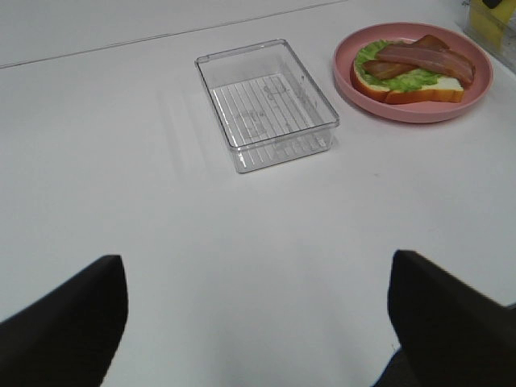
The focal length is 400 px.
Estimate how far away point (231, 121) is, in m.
0.534
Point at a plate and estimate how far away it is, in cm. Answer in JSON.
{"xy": [420, 112], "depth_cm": 49.2}
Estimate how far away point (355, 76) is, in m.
0.548
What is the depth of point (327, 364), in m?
0.332
